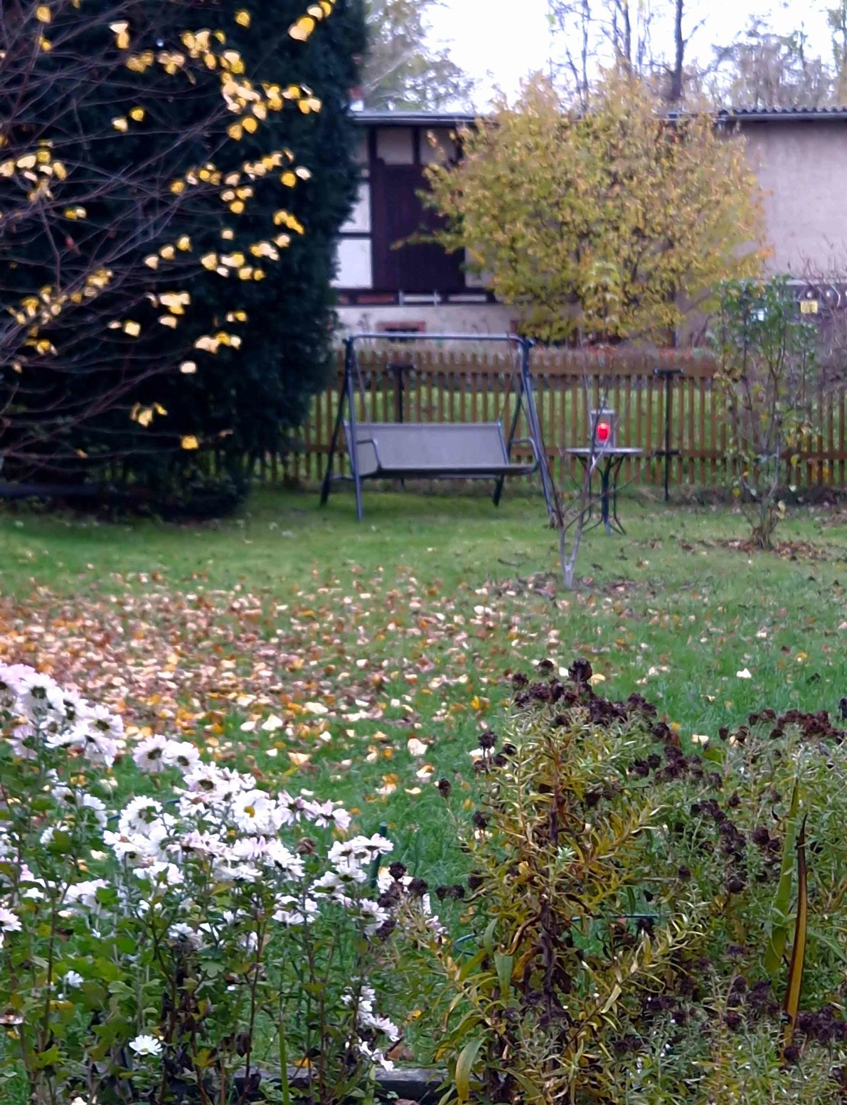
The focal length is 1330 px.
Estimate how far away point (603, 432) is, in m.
11.648
